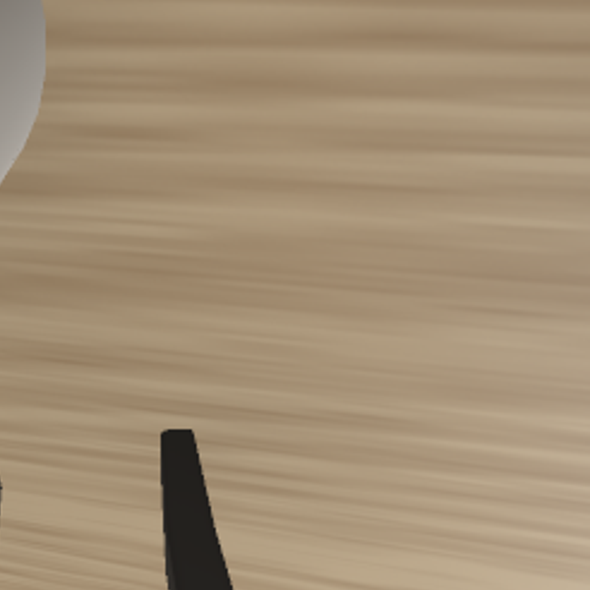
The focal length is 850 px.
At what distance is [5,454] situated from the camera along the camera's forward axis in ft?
0.49

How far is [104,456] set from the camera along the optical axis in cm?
14.4

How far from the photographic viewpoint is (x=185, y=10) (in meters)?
0.09

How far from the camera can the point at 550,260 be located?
0.343 ft

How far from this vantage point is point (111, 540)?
0.16m

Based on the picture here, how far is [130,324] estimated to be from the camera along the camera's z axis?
0.12 meters

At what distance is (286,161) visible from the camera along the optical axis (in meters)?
0.10
